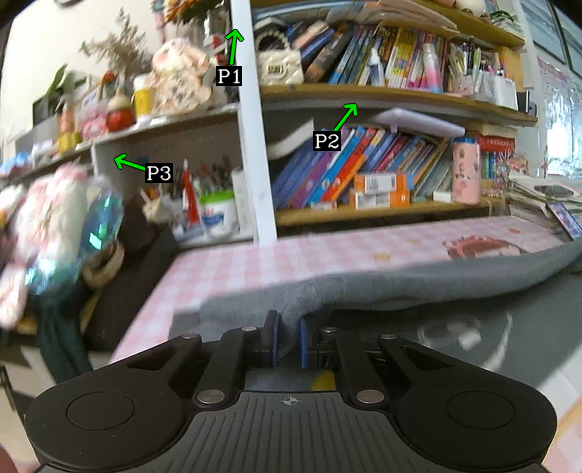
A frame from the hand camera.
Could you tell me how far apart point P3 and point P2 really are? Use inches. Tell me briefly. Roughly 26.5 in.
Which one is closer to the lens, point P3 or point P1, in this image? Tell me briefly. Point P1, it seems.
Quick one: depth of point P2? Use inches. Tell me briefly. 24.4 in.
